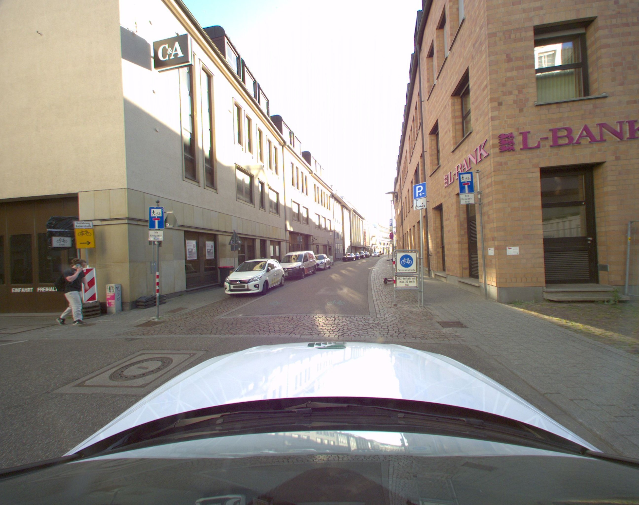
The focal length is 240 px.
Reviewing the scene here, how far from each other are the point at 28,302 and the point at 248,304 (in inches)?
339

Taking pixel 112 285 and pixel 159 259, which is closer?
pixel 112 285

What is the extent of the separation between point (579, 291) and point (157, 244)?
12710mm

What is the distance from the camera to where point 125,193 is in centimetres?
791

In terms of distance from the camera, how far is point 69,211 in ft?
28.6

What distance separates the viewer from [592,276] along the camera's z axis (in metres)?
6.50

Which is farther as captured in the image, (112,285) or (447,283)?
(447,283)

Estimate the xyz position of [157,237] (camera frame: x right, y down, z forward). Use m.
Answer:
(-4.76, -0.38, 6.85)

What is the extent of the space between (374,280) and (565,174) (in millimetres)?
8046

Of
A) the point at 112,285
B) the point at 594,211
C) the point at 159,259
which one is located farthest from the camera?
the point at 159,259

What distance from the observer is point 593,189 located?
21.2 feet

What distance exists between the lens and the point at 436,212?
12112mm

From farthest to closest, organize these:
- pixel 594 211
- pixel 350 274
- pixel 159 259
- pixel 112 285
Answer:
pixel 350 274
pixel 159 259
pixel 112 285
pixel 594 211

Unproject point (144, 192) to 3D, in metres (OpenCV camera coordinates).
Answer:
(-6.41, -2.05, 8.51)

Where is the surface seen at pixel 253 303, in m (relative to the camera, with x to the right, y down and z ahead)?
(-2.34, 1.72, 7.96)

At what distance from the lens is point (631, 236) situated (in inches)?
239

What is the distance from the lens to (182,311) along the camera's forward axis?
759 centimetres

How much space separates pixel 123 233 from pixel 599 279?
14.2 m

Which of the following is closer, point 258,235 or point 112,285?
point 112,285

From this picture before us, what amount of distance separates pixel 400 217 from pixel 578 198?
2963 cm

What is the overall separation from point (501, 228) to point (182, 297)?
11288mm

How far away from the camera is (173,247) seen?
974 cm

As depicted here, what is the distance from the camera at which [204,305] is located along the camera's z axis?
844cm
